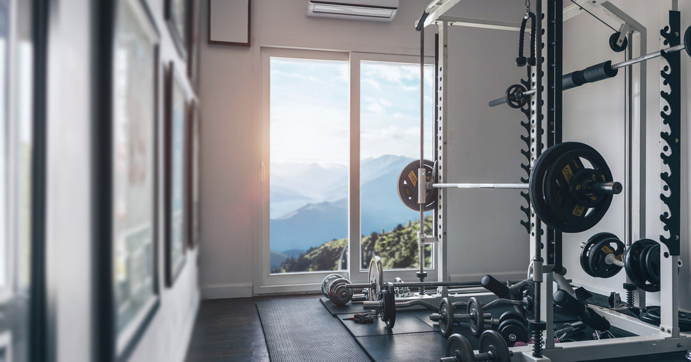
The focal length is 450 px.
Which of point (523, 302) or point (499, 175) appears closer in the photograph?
point (523, 302)

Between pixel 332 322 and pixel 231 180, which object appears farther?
pixel 332 322

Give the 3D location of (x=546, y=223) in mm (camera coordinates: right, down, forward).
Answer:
(676, 144, 1524)

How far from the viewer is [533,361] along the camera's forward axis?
1.67 metres

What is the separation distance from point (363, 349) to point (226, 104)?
183cm

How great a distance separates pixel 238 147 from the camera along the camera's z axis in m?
0.43

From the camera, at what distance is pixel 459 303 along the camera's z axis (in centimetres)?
240

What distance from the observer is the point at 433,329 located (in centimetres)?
225

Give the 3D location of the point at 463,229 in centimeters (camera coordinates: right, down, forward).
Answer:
(89, 37, 341)

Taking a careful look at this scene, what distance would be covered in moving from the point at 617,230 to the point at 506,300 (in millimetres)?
1114

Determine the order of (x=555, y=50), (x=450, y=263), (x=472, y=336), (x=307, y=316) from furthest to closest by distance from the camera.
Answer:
1. (x=450, y=263)
2. (x=307, y=316)
3. (x=472, y=336)
4. (x=555, y=50)

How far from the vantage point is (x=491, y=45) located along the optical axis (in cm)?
345

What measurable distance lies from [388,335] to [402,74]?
9.80ft

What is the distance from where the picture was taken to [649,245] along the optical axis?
2182 mm

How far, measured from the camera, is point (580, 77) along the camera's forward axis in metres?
2.16

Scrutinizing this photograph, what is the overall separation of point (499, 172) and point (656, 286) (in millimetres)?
1431

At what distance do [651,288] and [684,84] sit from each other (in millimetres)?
1205

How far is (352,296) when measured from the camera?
8.88ft

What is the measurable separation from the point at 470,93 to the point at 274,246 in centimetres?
335

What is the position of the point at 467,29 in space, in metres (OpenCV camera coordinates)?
(0.92, -1.14, 3.41)

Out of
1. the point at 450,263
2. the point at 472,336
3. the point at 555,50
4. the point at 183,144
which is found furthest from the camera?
the point at 450,263

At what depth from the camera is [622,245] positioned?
238 centimetres

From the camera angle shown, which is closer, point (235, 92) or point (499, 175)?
point (235, 92)
